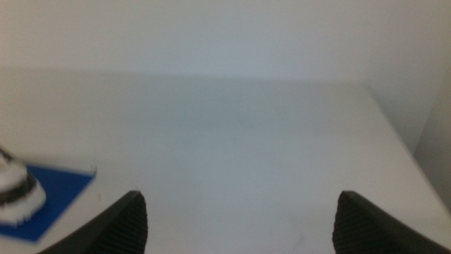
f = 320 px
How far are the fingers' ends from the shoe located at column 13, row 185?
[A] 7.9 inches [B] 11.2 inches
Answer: B
